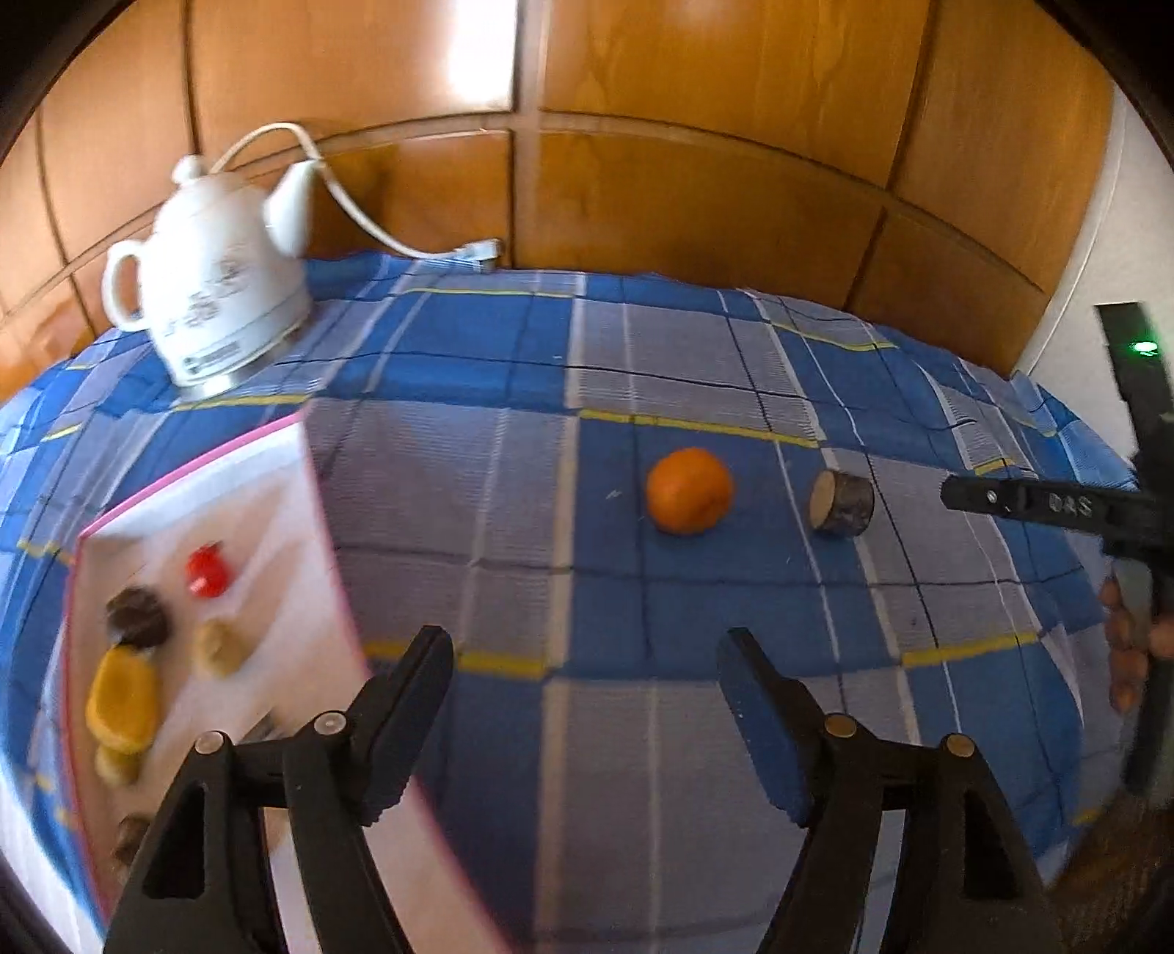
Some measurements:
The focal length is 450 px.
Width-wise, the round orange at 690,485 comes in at 4 centimeters.
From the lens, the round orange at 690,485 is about 20 centimeters away.
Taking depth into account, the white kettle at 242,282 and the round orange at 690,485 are 33 centimeters apart.
